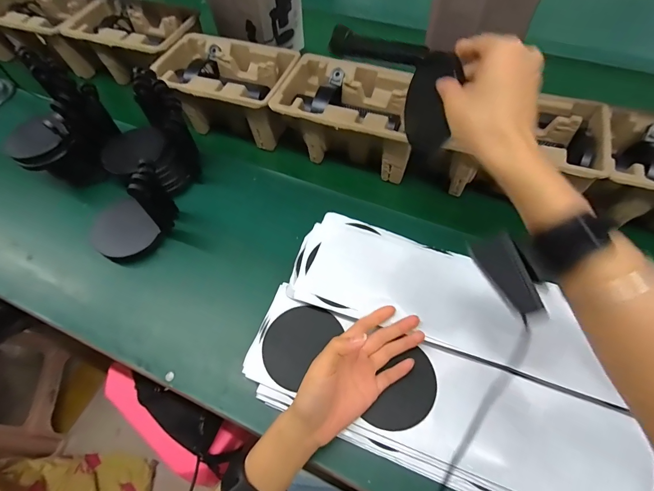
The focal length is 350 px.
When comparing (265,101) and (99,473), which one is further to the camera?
(99,473)

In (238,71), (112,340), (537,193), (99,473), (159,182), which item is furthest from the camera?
(99,473)

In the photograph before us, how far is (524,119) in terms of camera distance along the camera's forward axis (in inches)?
10.31

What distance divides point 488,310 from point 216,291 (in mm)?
396

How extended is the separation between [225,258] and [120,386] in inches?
14.59

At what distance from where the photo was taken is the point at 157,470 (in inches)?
38.34

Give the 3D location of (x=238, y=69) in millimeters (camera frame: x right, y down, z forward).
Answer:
(-152, -303, 599)

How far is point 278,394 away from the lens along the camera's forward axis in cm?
38.4

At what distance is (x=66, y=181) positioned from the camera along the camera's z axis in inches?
22.22

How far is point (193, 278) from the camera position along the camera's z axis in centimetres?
54.4

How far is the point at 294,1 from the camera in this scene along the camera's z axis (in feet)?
2.242

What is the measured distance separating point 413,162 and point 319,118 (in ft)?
0.546

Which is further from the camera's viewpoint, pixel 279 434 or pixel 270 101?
pixel 270 101

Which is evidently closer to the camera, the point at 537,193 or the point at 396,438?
the point at 537,193

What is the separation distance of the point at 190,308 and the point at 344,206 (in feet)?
0.985

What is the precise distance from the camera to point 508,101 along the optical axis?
0.260 metres

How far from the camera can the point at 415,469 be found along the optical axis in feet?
1.136

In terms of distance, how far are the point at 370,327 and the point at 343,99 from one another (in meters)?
0.372

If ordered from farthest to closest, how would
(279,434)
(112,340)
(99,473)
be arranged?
1. (99,473)
2. (112,340)
3. (279,434)

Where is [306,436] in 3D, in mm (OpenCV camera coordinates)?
(-19, 178, 324)

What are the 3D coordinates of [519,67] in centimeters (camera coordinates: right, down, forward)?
(14.5, -13.4, 26.2)

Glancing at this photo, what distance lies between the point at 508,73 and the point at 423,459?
0.355 meters

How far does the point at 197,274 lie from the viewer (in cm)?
54.6
